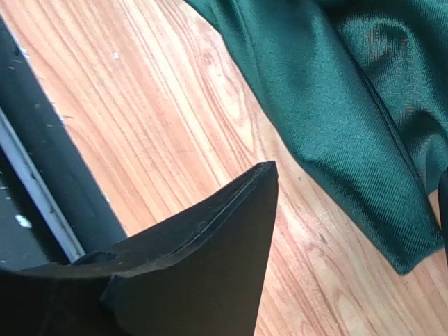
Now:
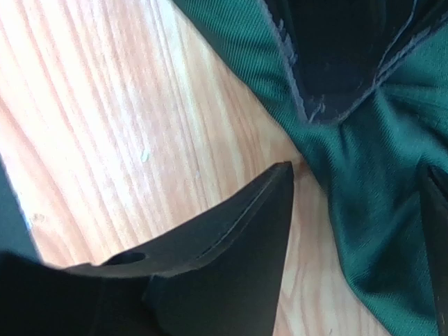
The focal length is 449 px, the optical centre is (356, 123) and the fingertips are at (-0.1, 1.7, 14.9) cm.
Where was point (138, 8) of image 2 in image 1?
out of view
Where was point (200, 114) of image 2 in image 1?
[141, 13]
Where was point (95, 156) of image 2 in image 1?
[88, 65]
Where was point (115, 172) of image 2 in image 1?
[102, 73]
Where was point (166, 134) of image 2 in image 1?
[124, 35]
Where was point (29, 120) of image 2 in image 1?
[46, 51]
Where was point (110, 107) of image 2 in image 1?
[86, 27]
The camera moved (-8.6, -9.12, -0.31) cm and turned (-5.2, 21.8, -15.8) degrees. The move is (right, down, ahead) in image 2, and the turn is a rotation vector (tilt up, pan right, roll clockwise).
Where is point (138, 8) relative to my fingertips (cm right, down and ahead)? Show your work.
Match in image 1: out of view, so can't triangulate
Depth ≈ 13.1 cm
Right of the camera = (x - centre x) × depth / focal length = (138 - 356) × 13.1 / 449 = -6.4 cm
Down from the camera = (y - centre y) × depth / focal length = (8 - 123) × 13.1 / 449 = -3.4 cm
From the fingertips = (right, down, depth) - fingertips = (-6.4, -3.4, 13.1) - (-0.1, 1.7, 14.9) = (-6.3, -5.1, -1.8) cm
Is that point where the fingertips would close? no
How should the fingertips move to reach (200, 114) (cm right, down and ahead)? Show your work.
Match in image 1: (141, 13)
Lens distortion: small
Corrected for the turn = (141, 13) rotated by (5.2, -21.8, 15.8) degrees = (-79, -178)
Shift in y = -178 - 114 = -292 px
Pixels from centre = -178 - 123 = -301 px
Depth = (focal length × move down - pixels from centre × move ahead) / shift = (449 × (-9.12) - (-301) × (-0.31)) / (-292) = (-4094.88 - 93.31) / (-292) = -4188.19 / (-292) = 14.3 cm
Right of the camera = (x - centre x) × depth / focal length = (200 - 356) × 14.3 / 449 = -5.0 cm
Down from the camera = (y - centre y) × depth / focal length = (114 - 123) × 14.3 / 449 = -0.3 cm
From the fingertips = (right, down, depth) - fingertips = (-5.0, -0.3, 14.3) - (-0.1, 1.7, 14.9) = (-4.9, -2.0, -0.6) cm
Is that point where the fingertips would close? no
